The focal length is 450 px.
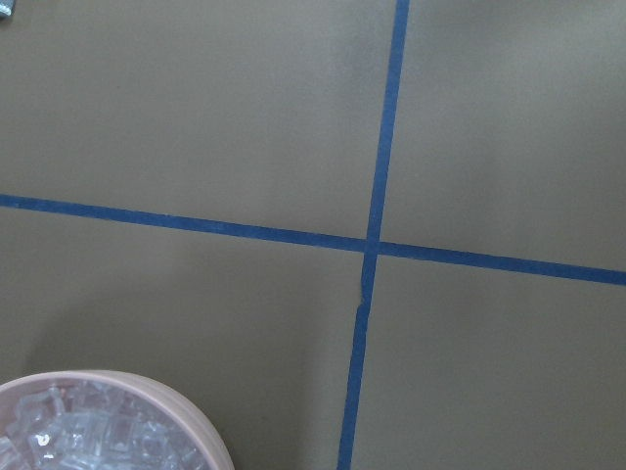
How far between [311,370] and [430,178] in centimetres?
17.2

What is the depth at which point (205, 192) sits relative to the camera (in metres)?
0.357

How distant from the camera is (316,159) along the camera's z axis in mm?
352

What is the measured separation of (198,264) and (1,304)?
166 mm

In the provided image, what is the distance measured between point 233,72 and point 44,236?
0.202 metres

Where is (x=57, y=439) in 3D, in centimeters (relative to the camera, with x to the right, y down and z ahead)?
(-16.7, 13.4, 29.3)

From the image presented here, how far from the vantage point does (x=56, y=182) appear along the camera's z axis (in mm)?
368

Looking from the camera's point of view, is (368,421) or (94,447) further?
(368,421)

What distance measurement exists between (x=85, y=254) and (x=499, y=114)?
13.43 inches

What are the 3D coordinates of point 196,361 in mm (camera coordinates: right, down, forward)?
(-91, 99, 350)

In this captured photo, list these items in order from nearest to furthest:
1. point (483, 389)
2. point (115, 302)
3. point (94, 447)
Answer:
point (94, 447) < point (483, 389) < point (115, 302)

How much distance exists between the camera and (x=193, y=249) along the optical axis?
1.166 ft

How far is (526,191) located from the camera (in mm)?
338

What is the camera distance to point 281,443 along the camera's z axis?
341 mm

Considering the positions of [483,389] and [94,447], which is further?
[483,389]

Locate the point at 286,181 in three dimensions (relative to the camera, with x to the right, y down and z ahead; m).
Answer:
(-0.022, -0.040, 0.353)

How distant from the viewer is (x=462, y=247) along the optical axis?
34.0cm

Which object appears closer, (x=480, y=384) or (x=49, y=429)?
(x=49, y=429)

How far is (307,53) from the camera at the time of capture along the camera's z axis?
0.358 m

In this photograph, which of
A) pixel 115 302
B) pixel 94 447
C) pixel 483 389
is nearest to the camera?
pixel 94 447

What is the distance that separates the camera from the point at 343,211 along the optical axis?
1.142ft

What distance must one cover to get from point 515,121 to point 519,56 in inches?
2.00

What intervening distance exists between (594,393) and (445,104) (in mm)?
239
